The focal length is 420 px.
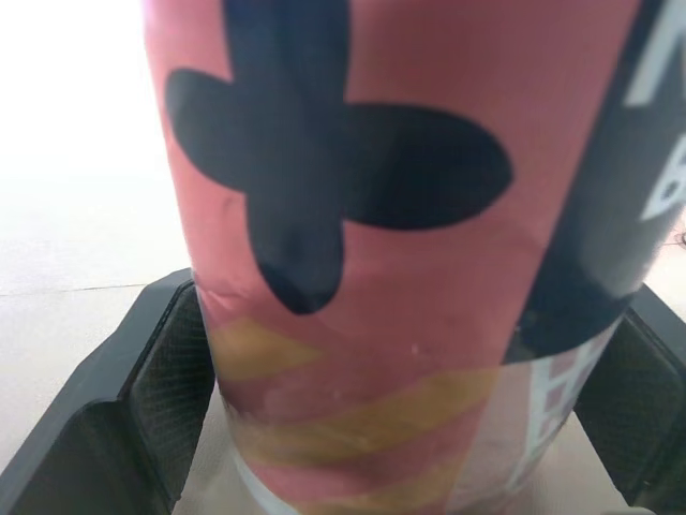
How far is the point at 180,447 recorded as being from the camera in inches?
2.62

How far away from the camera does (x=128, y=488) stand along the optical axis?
0.059m

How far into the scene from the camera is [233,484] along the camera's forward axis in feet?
0.259

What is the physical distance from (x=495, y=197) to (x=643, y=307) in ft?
0.132

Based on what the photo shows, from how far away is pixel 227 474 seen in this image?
0.081m

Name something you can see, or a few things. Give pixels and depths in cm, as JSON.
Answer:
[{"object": "tube", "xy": [407, 247], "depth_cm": 4.5}]

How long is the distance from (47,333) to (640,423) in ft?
0.448

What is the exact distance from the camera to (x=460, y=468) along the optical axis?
60mm

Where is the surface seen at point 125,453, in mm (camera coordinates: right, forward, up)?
(-30, 57, -27)

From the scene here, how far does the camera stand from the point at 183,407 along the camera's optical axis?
0.068 metres

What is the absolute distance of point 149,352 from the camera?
0.198ft

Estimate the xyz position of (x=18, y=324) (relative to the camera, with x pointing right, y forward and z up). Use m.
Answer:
(-0.092, 0.117, -0.019)

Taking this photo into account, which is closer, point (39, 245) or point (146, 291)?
point (146, 291)

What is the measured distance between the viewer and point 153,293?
6.9 centimetres

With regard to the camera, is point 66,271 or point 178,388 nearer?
point 178,388

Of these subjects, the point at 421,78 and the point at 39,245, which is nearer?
the point at 421,78

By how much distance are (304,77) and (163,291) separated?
4.6 cm

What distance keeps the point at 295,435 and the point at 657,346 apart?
5.2 centimetres
